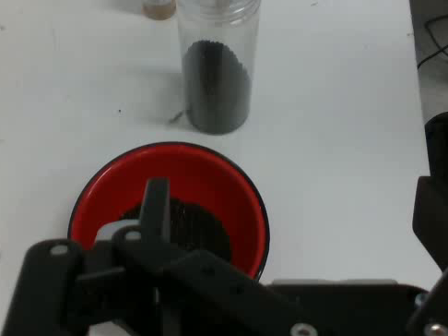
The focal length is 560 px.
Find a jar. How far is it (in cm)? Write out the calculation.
Pixel: (217, 25)
Endpoints: (180, 42), (257, 37)
Span in pixels = √((257 - 180)² + (42 - 37)²) = 77 px
Actual span ≈ 6.0 cm
Depth = focal length × actual span / span in pixels = 560 × 6.0 / 77 = 43.6 cm
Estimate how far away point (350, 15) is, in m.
0.61
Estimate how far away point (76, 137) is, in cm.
54.5
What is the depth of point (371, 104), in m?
0.55
